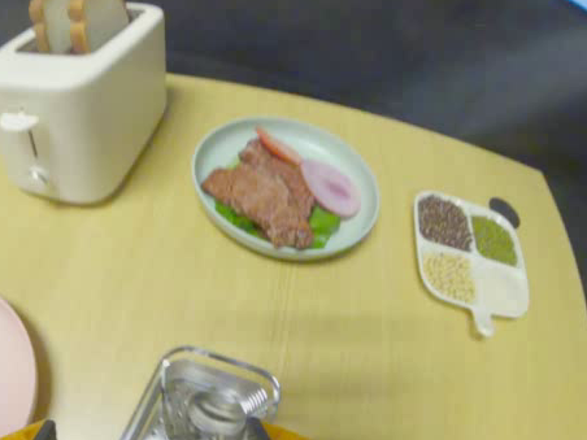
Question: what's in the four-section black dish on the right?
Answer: the four-section dish is actually white, and it holds what look like dark, green and pale yellow grains or beans, plus something white.

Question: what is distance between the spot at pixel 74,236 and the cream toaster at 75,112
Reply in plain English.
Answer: The segment joining the spot at pixel 74,236 and the cream toaster at 75,112 has a length of 154mm.

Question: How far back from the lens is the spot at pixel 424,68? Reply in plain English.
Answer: The spot at pixel 424,68 is at a depth of 633mm.

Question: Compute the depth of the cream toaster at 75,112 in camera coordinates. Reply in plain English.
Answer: The estimated depth of the cream toaster at 75,112 from the camera is 314mm.

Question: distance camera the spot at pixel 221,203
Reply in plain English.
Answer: The distance from the camera to the spot at pixel 221,203 is 433mm.

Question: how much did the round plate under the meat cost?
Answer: i can't tell what the plate cost from a photo.

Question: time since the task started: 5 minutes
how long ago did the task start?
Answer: 5 minutes ago

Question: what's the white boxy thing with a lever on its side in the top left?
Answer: it's a toaster.

